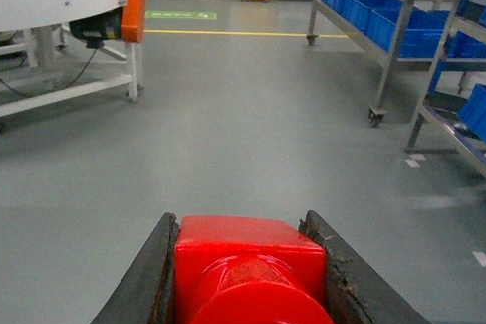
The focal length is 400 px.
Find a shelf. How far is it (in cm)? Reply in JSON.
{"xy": [389, 48], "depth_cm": 219.1}
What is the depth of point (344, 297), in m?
0.074
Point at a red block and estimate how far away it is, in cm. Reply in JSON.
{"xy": [247, 297], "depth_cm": 6.4}
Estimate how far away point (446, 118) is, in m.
1.966
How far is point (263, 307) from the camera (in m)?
0.064
